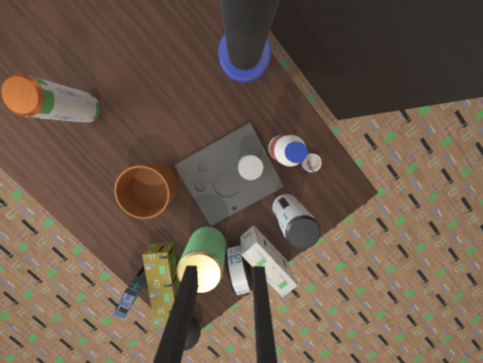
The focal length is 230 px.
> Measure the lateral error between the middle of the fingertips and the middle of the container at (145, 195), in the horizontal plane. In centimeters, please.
approx. 15.4 cm
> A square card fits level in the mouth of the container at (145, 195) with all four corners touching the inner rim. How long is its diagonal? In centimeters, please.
approx. 8.6 cm
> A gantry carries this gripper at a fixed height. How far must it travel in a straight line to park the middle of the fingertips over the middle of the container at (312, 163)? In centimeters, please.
approx. 15.2 cm
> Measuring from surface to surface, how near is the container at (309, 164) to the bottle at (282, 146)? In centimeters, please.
approx. 2.3 cm
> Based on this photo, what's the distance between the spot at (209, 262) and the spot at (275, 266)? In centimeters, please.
approx. 11.8 cm
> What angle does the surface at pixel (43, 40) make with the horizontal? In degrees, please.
approx. 0°
